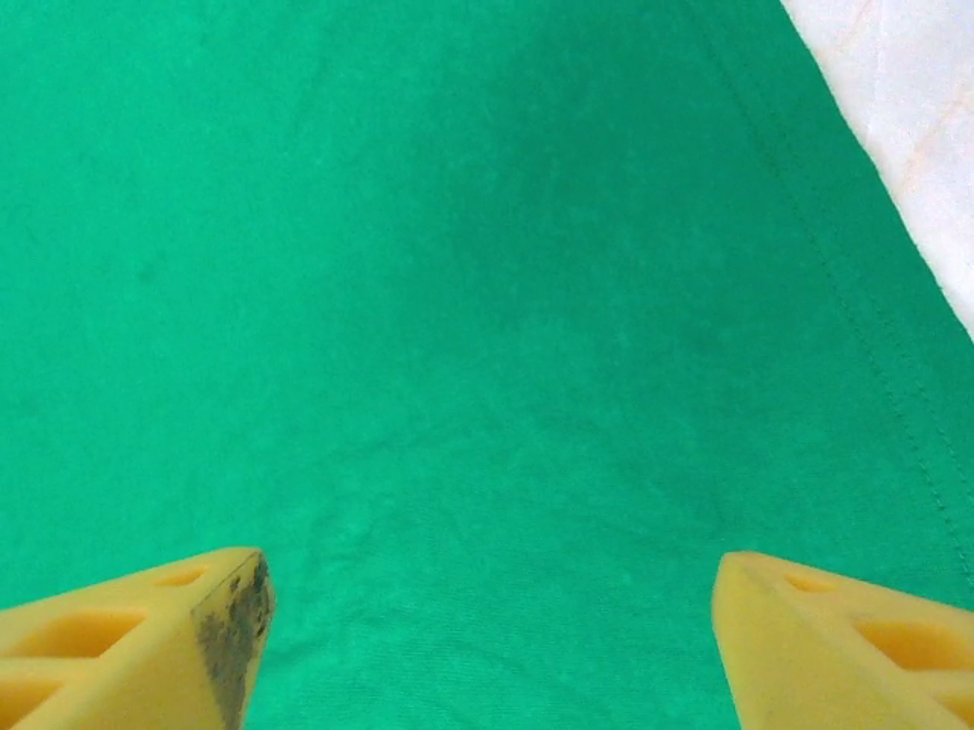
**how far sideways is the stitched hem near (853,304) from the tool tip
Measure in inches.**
3.6 right

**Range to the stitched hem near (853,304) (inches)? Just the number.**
5.9

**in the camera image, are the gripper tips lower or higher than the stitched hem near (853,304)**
lower

